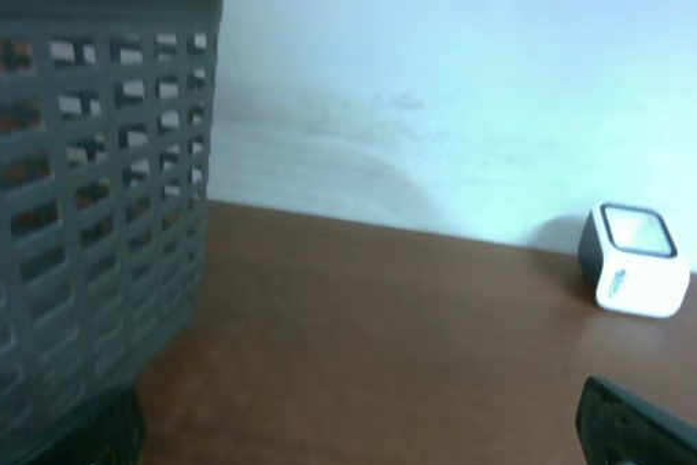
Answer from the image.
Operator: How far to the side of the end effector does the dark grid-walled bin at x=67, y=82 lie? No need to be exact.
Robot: That's 14 centimeters to the left.
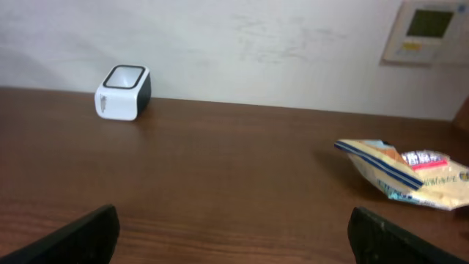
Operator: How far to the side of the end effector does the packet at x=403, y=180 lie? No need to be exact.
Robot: That's 21 centimeters to the right.
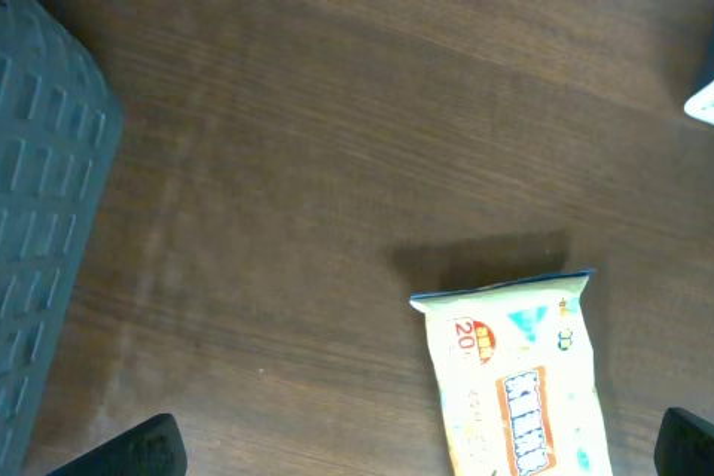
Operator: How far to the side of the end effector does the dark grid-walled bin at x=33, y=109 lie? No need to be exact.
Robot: That's 20 centimeters to the left.
